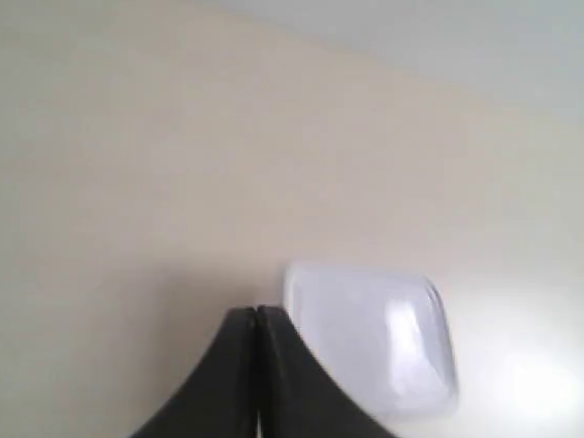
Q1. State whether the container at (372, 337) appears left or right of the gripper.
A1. Right

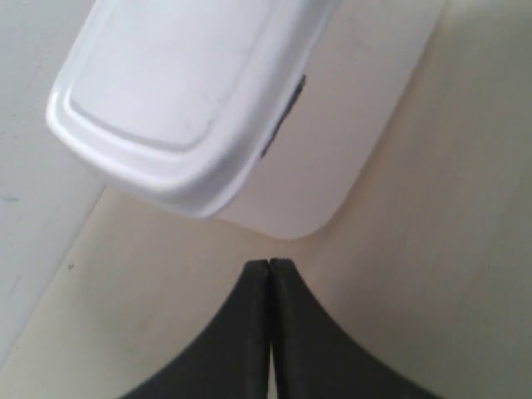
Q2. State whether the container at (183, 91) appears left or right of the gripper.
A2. Left

